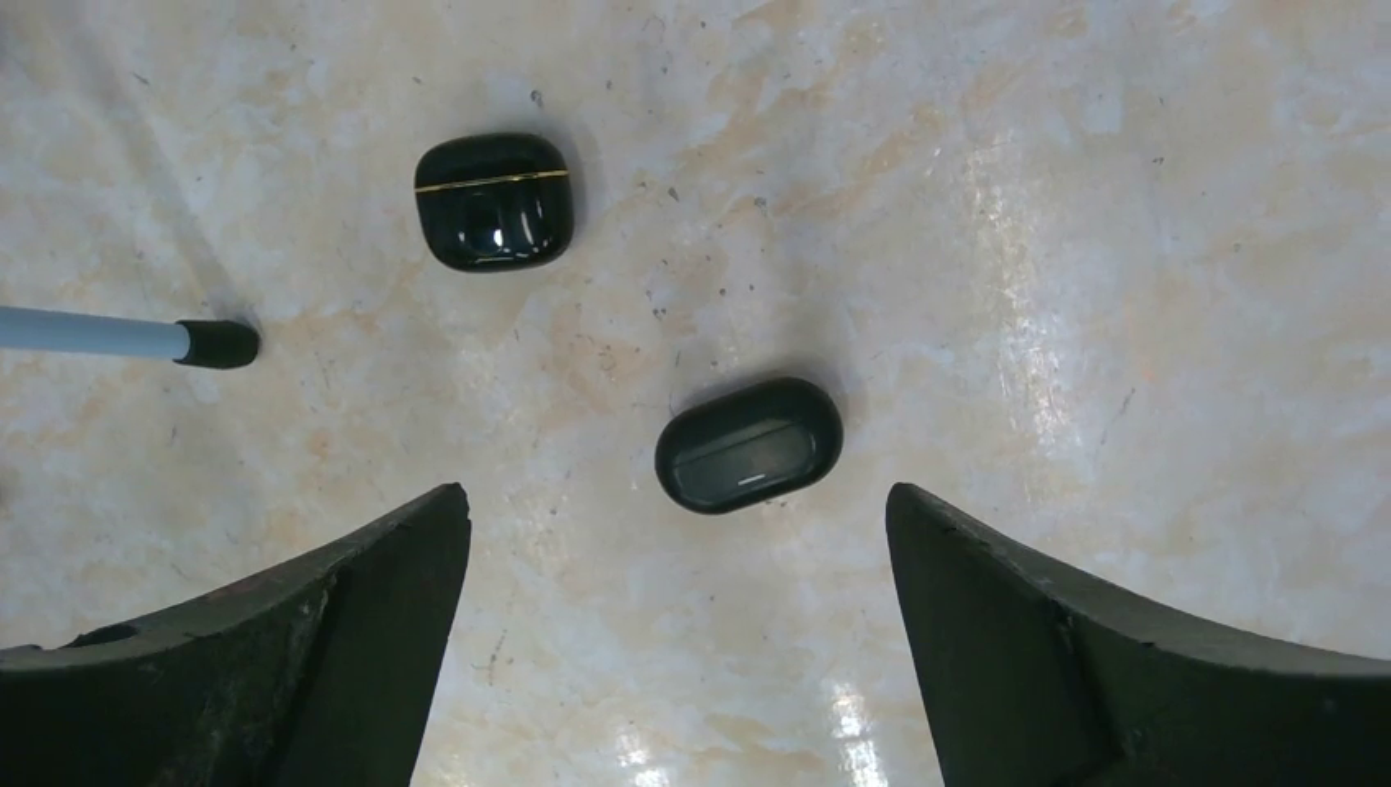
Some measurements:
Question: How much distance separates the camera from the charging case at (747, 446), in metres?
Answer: 0.238 metres

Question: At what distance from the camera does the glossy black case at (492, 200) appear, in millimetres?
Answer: 229 millimetres

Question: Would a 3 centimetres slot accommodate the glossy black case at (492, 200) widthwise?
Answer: no

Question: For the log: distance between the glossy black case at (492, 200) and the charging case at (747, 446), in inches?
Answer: 4.5 inches

